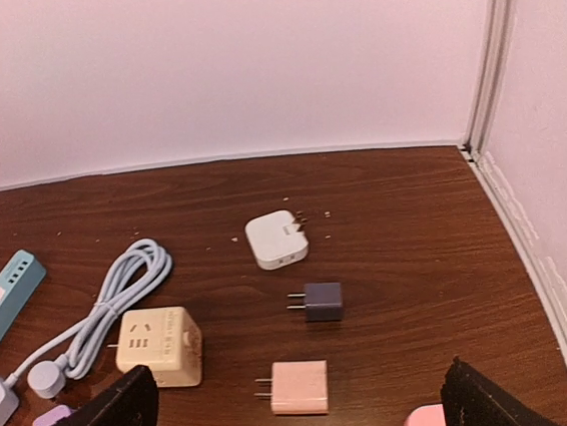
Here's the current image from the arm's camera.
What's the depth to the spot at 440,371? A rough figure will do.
~0.25 meters
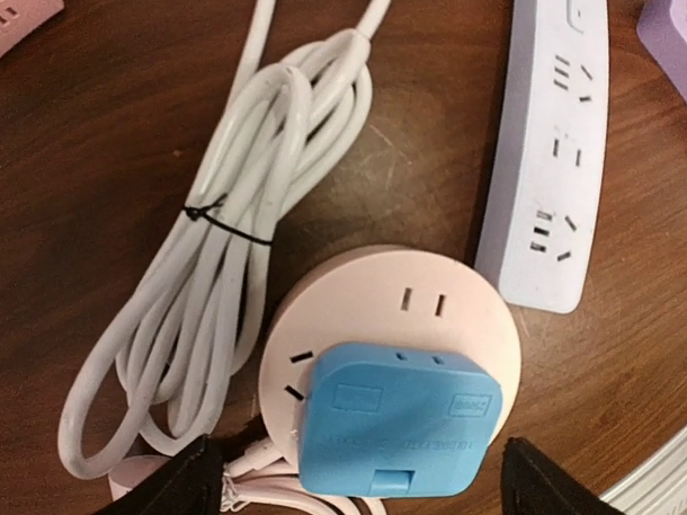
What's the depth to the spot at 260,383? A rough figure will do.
~0.12 meters
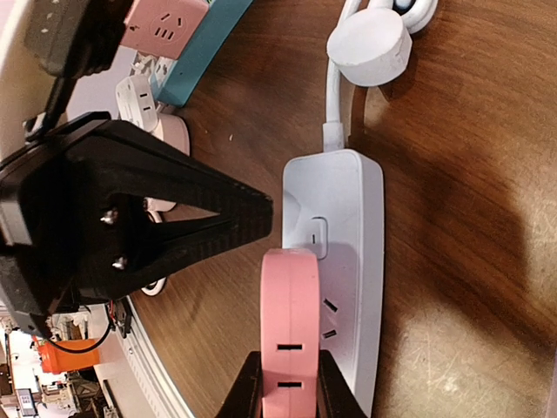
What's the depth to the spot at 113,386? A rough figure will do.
~0.53 meters
